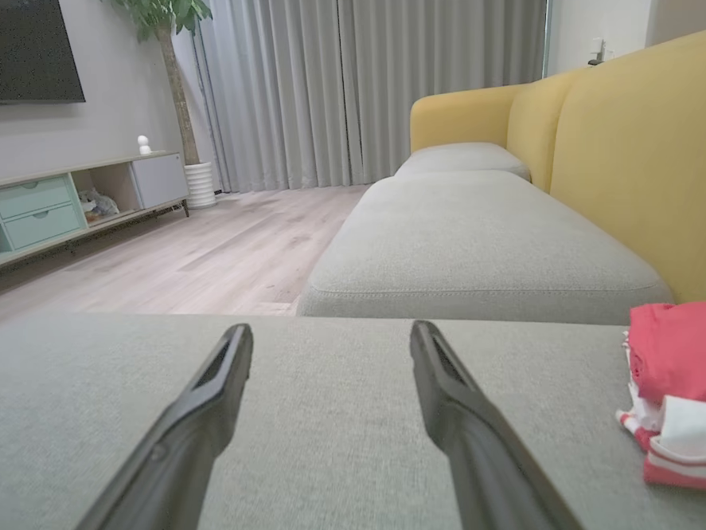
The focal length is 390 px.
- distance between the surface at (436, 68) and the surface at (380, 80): 0.46 m
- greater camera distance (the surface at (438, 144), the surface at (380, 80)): the surface at (380, 80)
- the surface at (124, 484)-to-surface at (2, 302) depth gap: 1.58 m
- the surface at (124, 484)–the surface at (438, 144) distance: 2.87 m
